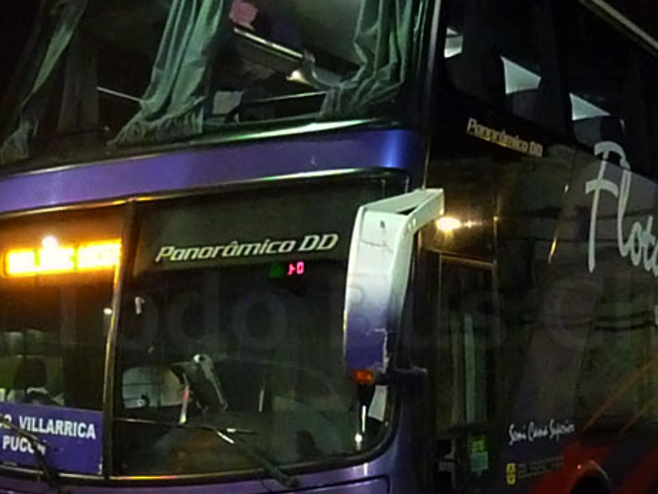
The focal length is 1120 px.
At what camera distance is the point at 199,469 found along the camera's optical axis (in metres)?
4.82

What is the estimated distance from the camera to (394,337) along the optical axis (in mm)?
4105

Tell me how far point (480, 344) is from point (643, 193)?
8.89 ft

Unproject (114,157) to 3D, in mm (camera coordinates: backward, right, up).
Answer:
(-5529, -1045, 434)

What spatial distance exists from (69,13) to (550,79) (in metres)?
2.79

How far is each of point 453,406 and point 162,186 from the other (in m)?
1.69

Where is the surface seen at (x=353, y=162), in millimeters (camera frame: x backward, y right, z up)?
(-4919, 106, 370)

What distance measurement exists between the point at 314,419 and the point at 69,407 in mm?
1217

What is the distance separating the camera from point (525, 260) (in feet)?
19.0

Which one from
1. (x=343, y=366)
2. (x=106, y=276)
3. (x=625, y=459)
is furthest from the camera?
(x=625, y=459)

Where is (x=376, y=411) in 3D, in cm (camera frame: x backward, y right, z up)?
(-464, 20, -69)

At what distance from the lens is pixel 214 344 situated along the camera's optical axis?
16.4ft

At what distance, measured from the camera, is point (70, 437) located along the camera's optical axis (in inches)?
202

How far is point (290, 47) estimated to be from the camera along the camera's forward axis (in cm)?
631

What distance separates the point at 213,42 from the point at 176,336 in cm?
167

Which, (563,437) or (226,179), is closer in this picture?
(226,179)

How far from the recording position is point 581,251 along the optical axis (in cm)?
645

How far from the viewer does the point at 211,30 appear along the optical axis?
231 inches

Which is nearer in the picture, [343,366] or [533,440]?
[343,366]

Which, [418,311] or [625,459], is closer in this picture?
[418,311]

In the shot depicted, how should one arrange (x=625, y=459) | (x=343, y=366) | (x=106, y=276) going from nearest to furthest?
(x=343, y=366)
(x=106, y=276)
(x=625, y=459)

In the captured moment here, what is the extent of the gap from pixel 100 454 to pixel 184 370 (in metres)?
0.53

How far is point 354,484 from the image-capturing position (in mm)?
4584
